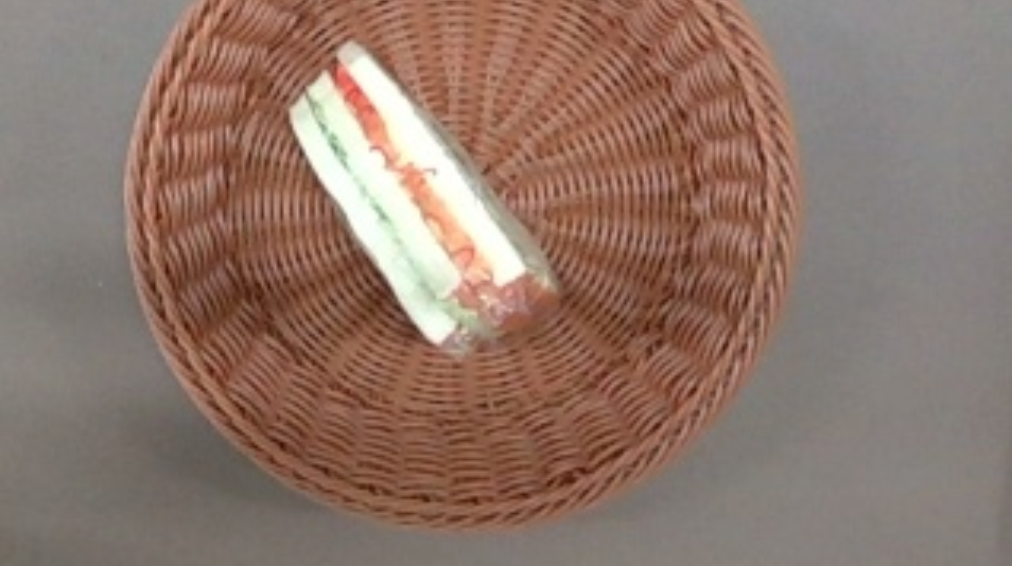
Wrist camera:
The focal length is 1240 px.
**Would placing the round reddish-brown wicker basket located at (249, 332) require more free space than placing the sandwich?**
yes

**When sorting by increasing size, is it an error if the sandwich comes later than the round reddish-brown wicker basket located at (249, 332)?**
yes

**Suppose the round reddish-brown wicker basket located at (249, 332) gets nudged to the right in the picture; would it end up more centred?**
yes

